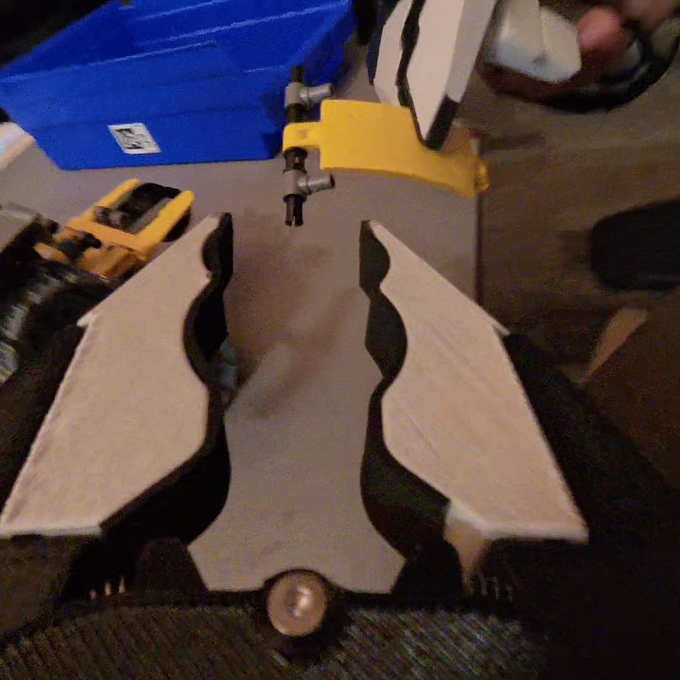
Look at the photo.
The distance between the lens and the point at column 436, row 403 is 83 millimeters.
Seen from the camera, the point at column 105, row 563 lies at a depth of 64 millimeters.
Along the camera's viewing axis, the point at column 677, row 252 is 350 millimeters out.
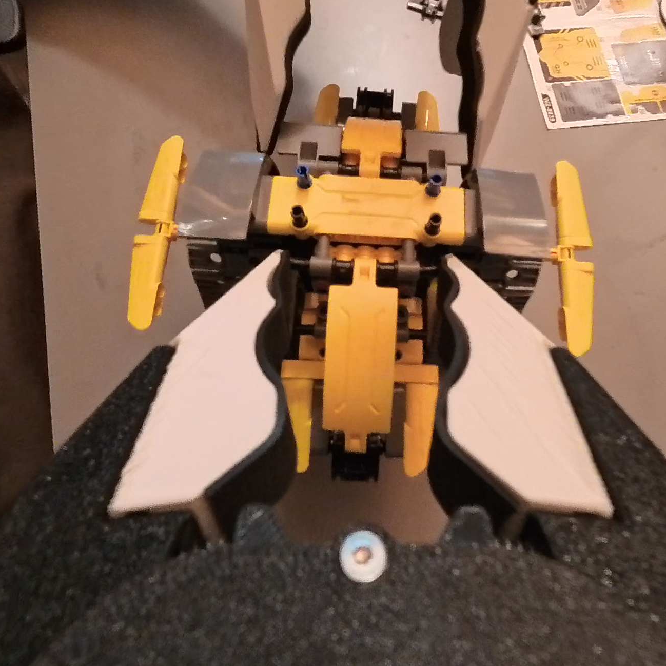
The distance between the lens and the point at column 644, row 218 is 269 millimeters.
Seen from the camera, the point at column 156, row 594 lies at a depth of 54 millimeters.
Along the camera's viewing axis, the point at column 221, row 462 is 72 millimeters out.
